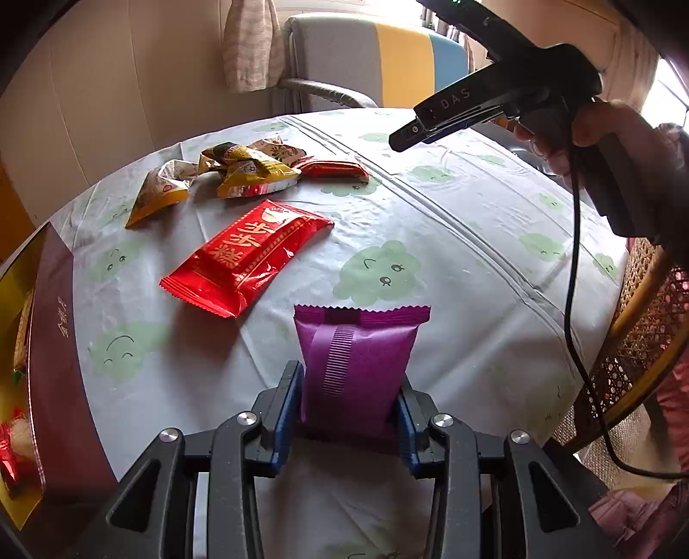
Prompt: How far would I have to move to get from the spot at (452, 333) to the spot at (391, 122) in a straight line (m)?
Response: 0.42m.

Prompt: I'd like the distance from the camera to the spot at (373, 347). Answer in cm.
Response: 9cm.

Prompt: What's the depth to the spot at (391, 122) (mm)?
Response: 389mm.

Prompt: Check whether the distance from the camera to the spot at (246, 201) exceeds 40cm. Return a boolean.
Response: False

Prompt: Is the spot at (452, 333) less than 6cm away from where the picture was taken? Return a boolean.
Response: False

